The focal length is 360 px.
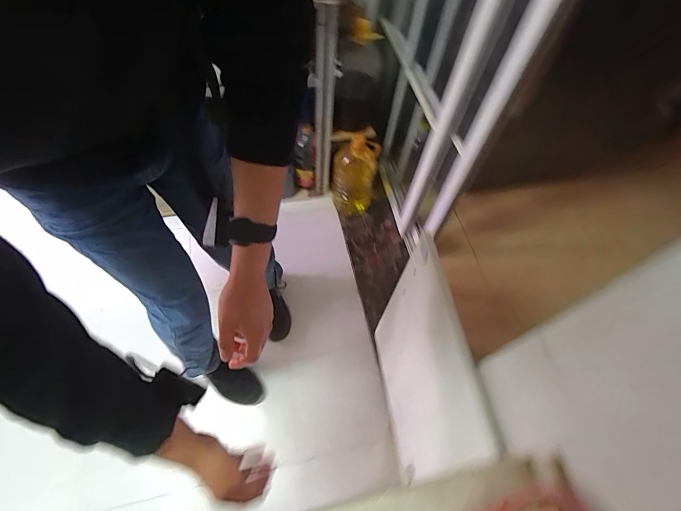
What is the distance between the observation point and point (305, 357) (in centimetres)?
128.9

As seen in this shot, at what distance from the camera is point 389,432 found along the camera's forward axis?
111.6 cm

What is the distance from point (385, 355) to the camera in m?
1.043

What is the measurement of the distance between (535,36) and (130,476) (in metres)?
1.484

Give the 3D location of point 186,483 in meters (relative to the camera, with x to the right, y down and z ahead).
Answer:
(-0.469, 0.693, 1.108)

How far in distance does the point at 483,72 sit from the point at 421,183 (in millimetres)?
450

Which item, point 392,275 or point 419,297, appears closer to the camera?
point 419,297

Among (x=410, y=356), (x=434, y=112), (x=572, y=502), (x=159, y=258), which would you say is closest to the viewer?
(x=572, y=502)

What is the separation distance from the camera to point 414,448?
0.871 metres

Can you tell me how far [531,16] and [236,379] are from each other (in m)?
1.177

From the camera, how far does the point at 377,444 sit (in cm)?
110.6

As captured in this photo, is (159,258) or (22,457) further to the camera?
(22,457)

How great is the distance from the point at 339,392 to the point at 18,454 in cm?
108.5

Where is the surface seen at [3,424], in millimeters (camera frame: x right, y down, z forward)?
(-1167, 586, 1262)

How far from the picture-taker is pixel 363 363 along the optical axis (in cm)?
125.1

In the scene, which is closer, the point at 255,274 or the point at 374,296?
the point at 255,274

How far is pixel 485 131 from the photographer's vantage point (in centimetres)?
92.8

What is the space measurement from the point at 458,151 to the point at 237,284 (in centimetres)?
80.9

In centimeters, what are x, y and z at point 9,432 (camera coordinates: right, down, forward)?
(-113.2, 60.8, 124.9)

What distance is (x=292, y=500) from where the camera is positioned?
1.034m

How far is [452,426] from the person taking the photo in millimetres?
620

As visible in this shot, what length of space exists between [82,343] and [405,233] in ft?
3.950

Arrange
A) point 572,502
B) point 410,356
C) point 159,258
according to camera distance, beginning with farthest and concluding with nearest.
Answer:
point 410,356, point 159,258, point 572,502
